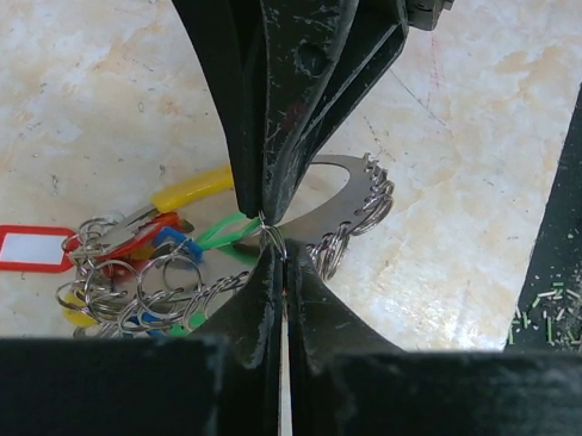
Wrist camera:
The table @ (41, 162) vs point (191, 14), which is nearer the lens? Point (191, 14).
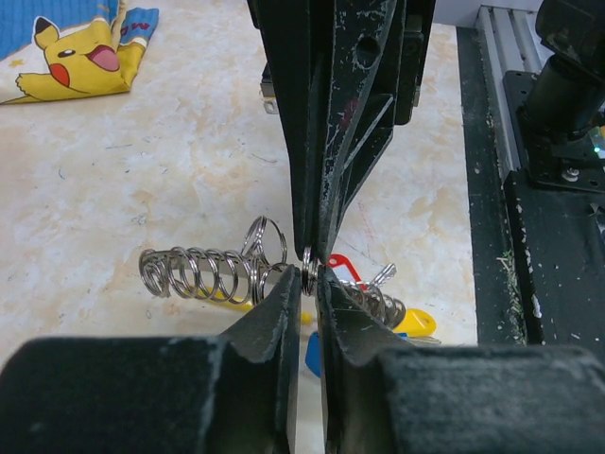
Point (391, 286) vs point (375, 63), which is nearer the lens? Point (375, 63).
